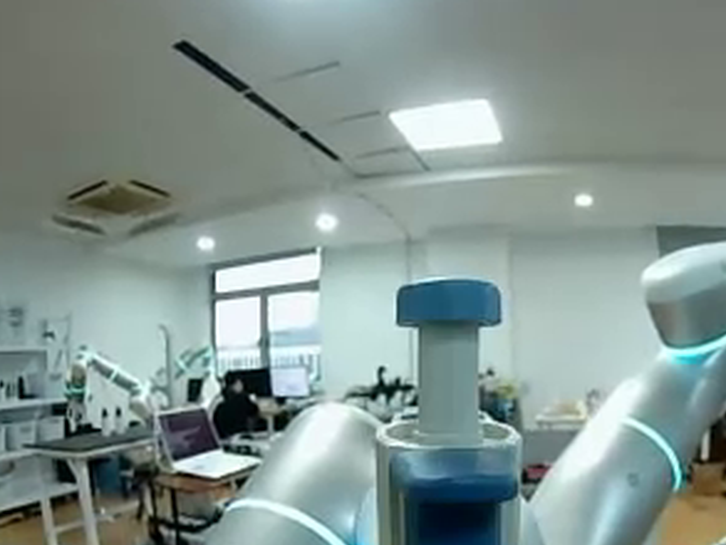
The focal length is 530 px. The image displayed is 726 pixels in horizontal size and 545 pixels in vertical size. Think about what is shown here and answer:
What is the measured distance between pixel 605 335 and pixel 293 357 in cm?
341.7

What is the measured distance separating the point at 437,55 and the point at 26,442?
4279mm

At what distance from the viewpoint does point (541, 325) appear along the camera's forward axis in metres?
5.076

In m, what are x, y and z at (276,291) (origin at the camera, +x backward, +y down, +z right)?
(-6.155, 0.196, -1.018)

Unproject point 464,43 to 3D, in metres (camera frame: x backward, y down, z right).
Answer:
(-2.328, -1.120, 0.433)

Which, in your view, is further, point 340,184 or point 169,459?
point 340,184

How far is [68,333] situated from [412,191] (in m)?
3.485

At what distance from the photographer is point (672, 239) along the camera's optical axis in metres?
4.781

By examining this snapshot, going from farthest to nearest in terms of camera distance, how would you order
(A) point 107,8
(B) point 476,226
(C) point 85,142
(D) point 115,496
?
1. (B) point 476,226
2. (D) point 115,496
3. (C) point 85,142
4. (A) point 107,8

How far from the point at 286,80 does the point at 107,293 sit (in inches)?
144.56

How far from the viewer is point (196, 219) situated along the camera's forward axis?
181.31 inches

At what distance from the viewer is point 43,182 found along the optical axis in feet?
11.144

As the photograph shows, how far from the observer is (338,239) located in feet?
18.754

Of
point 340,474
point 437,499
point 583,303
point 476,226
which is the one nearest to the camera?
point 437,499

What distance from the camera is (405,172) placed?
4023 mm

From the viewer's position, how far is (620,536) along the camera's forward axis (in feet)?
0.980

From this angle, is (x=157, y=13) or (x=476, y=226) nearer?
(x=157, y=13)

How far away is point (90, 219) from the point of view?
172.85 inches

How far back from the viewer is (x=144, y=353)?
5592mm

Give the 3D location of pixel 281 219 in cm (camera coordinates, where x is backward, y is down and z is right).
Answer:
(-484.1, -50.8, -75.7)

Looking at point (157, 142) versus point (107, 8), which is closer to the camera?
point (107, 8)

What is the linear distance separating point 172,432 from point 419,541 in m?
2.276

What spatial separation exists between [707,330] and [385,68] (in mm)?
2425
